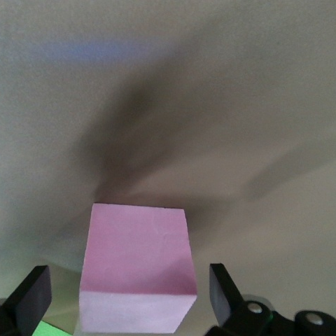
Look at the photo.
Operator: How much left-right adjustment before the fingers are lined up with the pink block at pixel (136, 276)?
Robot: right: 0.4 cm
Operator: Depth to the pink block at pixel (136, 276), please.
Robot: 14.3 cm
